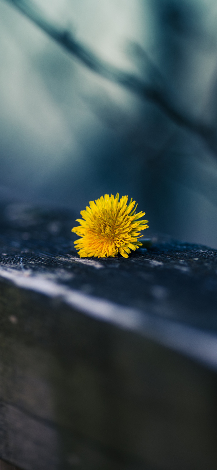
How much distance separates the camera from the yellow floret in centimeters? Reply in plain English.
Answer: Roughly 16.0 cm.
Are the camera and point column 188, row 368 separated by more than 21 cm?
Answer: No.
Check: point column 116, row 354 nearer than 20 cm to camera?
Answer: Yes.
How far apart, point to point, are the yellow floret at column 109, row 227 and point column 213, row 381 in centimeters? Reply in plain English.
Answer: Close to 8.2 cm.
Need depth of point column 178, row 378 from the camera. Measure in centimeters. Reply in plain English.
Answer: It's roughly 10.2 cm from the lens.
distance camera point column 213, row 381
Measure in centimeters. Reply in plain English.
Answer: Roughly 9.8 cm from the viewpoint.
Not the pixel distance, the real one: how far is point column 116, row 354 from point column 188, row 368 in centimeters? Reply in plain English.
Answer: About 2.3 cm apart.
